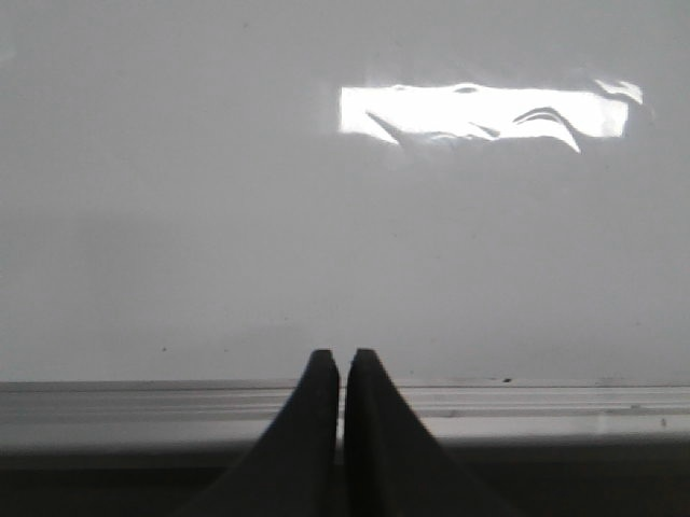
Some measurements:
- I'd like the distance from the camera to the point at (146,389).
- It's 6.5 inches away.
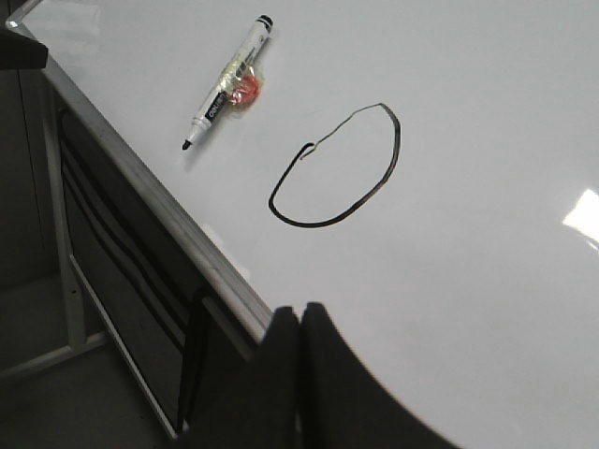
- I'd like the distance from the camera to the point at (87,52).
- It's 19.5 inches away.
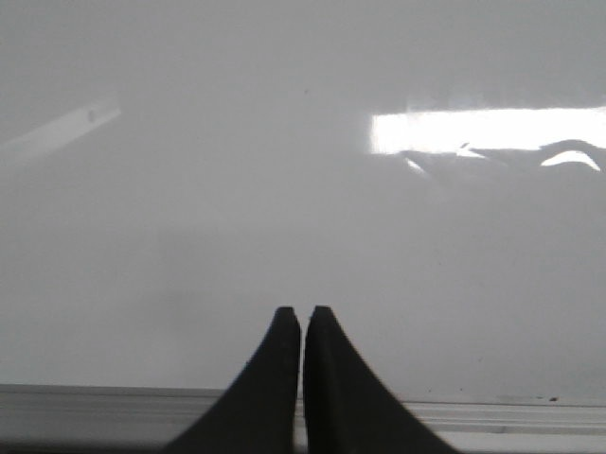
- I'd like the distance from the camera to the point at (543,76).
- It's 7.9 inches away.
